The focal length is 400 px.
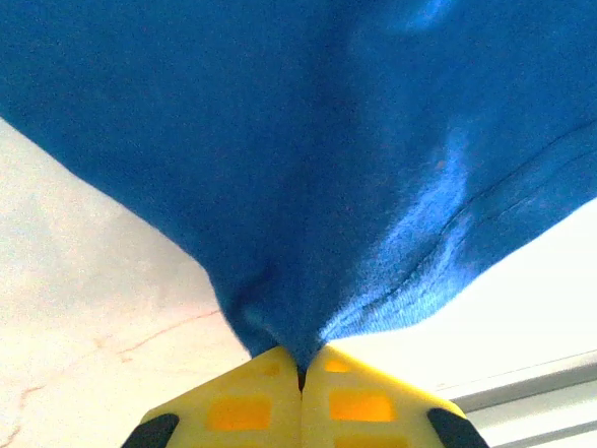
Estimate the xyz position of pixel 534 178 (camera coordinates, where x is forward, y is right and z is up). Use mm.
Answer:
(104, 62, 12)

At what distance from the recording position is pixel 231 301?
10.6 cm

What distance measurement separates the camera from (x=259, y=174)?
9.7cm

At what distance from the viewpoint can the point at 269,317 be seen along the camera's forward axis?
10.2cm

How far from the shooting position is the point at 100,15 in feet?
0.260

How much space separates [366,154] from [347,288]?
0.033 metres

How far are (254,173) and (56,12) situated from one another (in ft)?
0.168

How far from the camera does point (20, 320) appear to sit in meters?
0.106

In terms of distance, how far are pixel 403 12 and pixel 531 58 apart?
0.116 feet

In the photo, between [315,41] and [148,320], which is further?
[148,320]

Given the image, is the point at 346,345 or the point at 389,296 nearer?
the point at 389,296

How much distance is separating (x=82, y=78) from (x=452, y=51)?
0.268ft

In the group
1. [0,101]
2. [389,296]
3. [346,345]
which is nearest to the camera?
[0,101]

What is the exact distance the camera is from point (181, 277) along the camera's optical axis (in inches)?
4.20

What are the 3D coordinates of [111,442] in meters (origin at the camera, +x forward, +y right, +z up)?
(0.128, -0.060, -0.070)

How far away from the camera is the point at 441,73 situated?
92 mm

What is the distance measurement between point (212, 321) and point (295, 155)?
0.053 metres

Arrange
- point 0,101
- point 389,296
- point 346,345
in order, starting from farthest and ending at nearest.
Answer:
point 346,345, point 389,296, point 0,101

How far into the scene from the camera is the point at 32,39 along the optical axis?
79mm

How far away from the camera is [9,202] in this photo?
0.092 metres

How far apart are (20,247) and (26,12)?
0.053m

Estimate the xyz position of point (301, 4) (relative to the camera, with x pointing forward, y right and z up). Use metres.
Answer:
(0.083, 0.001, 0.046)

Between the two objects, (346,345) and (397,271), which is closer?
(397,271)
